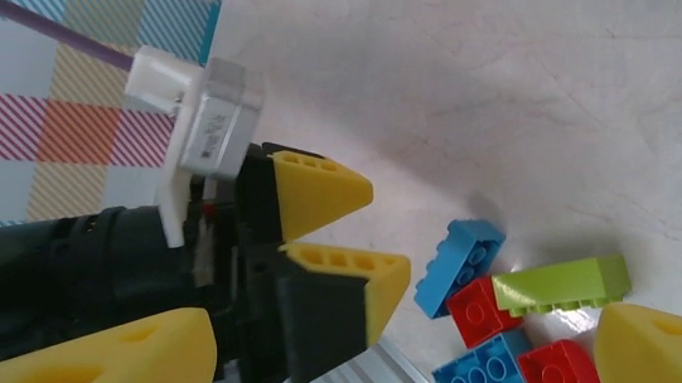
Suppose the picture is shown in a mirror. Does the lime green studded brick at (595,281) then appear on the right?
Options: no | yes
no
If the lime green studded brick at (595,281) were slid straight up to the top edge of the photo, would it still be in the right half?
Options: no | yes
yes
If the centre marker had to be moved to sit on the blue brick at (467,253), should the marker go right or left?
Options: right | left
right
